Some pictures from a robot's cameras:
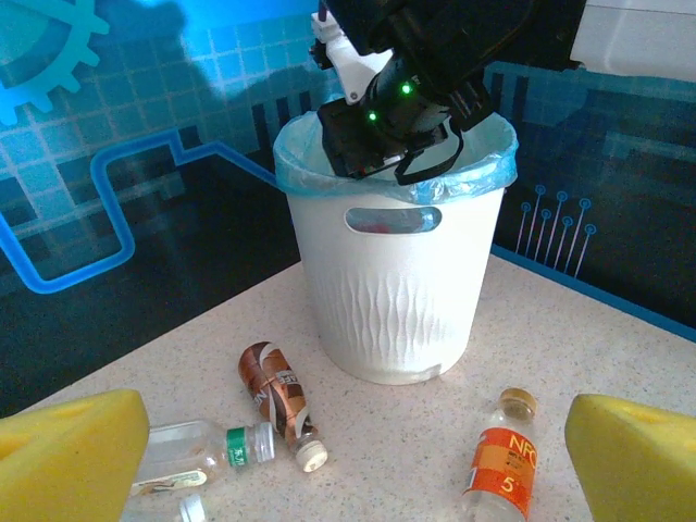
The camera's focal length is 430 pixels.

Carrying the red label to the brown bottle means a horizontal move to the left in the frame.
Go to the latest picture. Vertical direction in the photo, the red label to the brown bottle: up.
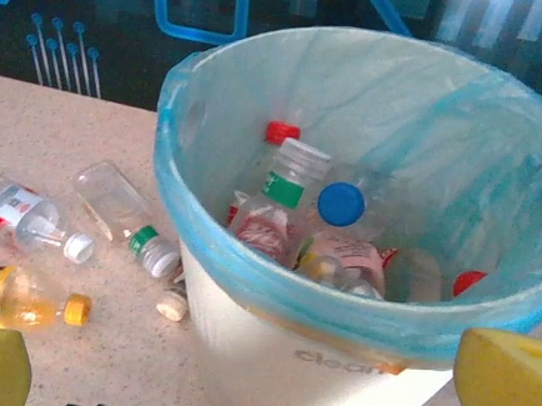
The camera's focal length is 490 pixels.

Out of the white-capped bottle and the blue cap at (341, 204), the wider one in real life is the white-capped bottle.
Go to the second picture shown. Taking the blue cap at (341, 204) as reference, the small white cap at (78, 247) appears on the left side in the photo.
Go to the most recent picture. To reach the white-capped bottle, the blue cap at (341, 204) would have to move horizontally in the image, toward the left.
